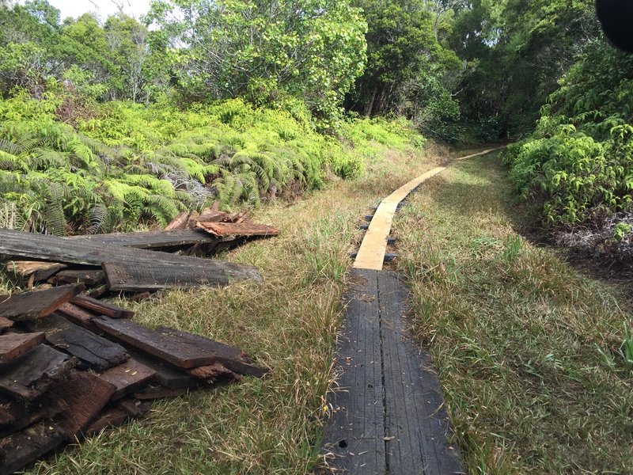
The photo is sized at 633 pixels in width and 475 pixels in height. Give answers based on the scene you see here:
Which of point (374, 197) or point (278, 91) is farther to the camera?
point (278, 91)

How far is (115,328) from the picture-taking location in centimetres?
254

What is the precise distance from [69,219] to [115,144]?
2.79m

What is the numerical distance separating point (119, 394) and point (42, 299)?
931mm

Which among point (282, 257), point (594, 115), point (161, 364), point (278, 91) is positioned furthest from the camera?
point (278, 91)

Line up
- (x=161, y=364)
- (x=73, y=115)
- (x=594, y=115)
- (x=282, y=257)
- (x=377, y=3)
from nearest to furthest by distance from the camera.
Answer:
(x=161, y=364)
(x=282, y=257)
(x=594, y=115)
(x=73, y=115)
(x=377, y=3)

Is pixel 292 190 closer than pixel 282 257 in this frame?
No

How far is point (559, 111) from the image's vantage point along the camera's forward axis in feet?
27.9

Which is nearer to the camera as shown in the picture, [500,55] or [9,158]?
[9,158]

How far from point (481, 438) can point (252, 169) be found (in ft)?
20.0

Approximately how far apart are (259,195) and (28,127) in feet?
12.0

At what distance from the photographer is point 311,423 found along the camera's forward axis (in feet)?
6.88

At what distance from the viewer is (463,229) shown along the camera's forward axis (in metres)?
5.54

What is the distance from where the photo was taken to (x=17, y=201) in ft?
13.4

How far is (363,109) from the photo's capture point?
23172 mm

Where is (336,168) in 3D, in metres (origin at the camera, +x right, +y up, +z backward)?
(0.55, 1.89, -10.80)

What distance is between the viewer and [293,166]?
8414mm

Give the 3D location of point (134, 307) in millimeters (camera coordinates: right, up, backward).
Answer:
(-1503, -580, -3271)

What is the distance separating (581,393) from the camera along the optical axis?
2.38 meters

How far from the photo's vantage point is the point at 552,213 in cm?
540

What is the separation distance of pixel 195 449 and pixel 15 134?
5.89 meters

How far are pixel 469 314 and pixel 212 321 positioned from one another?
6.72 feet

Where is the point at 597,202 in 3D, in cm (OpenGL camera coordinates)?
(368, 46, -516)
